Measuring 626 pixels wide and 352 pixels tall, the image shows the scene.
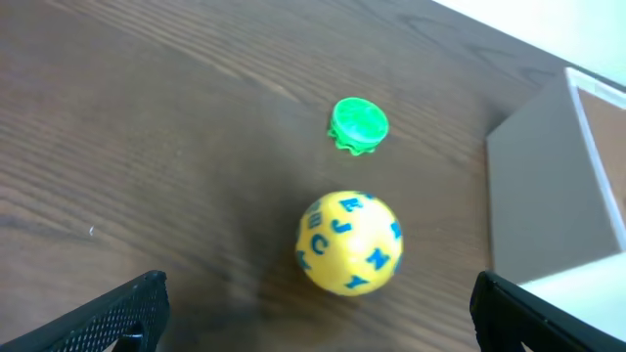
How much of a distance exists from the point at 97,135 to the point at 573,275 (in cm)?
33.9

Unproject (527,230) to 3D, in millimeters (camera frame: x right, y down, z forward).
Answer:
(165, 42, 244)

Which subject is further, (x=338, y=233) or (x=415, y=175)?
(x=415, y=175)

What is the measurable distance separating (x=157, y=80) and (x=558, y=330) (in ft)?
0.99

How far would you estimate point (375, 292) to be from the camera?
0.23 m

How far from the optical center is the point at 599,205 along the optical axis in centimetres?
19.5

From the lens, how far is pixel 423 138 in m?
0.33

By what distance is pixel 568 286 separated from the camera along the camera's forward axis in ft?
0.69

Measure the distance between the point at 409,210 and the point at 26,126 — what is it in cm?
29.4

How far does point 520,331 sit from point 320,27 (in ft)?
1.25

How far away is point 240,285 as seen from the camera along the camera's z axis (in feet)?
0.67

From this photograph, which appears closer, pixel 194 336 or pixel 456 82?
pixel 194 336

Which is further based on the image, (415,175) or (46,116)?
(415,175)

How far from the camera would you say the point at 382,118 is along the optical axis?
0.29 m

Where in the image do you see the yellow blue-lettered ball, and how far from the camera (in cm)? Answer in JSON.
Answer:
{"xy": [349, 242], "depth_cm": 17.3}

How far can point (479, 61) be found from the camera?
456mm

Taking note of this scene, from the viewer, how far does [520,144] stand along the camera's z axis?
29.8 centimetres

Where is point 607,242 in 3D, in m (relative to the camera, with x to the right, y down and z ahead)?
(0.169, 0.038, 0.182)
